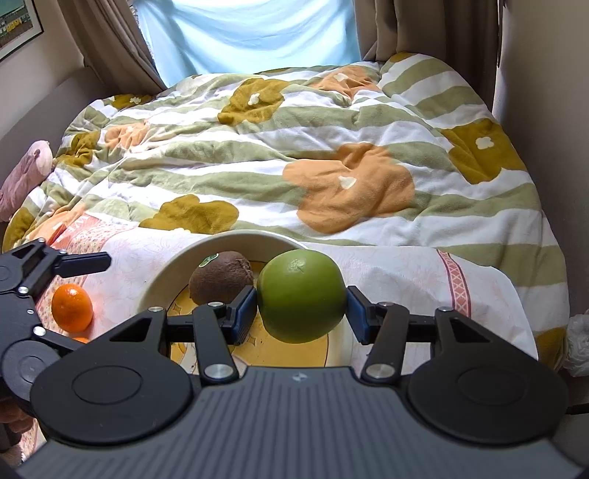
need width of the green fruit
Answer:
about 4.3 centimetres
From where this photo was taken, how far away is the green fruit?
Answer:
about 12.1 centimetres
